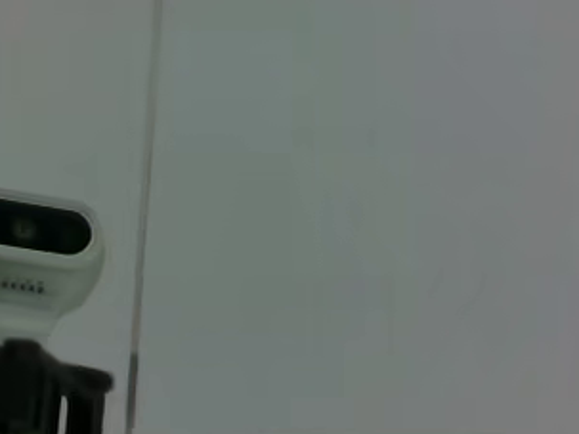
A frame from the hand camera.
How much is the distance from pixel [417, 211] to the pale panelled wall at [419, 130]? [cm] Use a full sentence.
Answer: The 3D distance between pixel [417, 211] and the pale panelled wall at [419, 130] comes to 5.8 cm.
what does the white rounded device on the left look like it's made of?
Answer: It looks like smooth white plastic with a glossy black front panel.
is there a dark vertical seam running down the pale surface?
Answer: Yes, left of centre.
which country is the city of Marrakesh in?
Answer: Marrakesh is in Morocco.
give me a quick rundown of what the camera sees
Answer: Most of the view is a plain, pale grey surface split by a thin vertical line. On the left edge there's part of a white device with a dark rounded window, and a black part sits below it in the corner. The image is a bit dim and blurry.
What depth does the camera see pixel [295, 96] at? [cm] Use a full sentence.
Answer: Pixel [295, 96] is at a depth of 83.5 cm.
How far does the pale panelled wall at [419, 130] lie from the point of view of this shot? [cm] Use a full sentence.
Answer: The pale panelled wall at [419, 130] appears at a camera distance of 85.6 cm.
